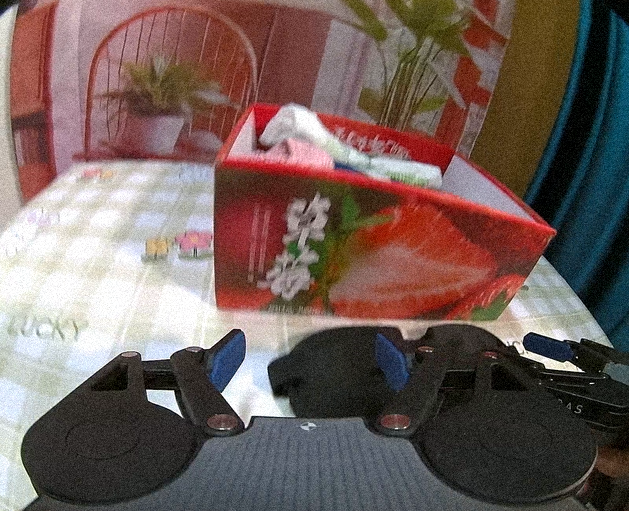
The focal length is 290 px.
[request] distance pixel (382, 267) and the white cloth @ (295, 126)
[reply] Roughly 16.9 centimeters.
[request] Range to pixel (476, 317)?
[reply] Roughly 26.1 centimeters.
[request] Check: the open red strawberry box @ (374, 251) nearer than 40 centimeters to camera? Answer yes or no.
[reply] Yes.
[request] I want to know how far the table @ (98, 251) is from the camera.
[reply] Roughly 24.6 centimeters.
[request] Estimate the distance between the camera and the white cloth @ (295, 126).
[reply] Roughly 27.3 centimeters.
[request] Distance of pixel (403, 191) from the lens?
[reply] Roughly 17.4 centimeters.
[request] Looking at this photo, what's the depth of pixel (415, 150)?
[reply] Roughly 36.9 centimeters.
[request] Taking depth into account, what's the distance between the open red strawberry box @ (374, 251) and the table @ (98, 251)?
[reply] Roughly 26.6 centimeters.
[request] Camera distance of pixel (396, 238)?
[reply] Roughly 19.5 centimeters.
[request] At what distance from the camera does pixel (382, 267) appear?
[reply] Roughly 20.9 centimeters.
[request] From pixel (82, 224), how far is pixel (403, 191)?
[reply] Roughly 34.6 centimeters.
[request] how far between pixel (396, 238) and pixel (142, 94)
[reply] Roughly 58.8 centimeters.
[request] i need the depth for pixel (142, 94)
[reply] Roughly 46.2 centimeters.
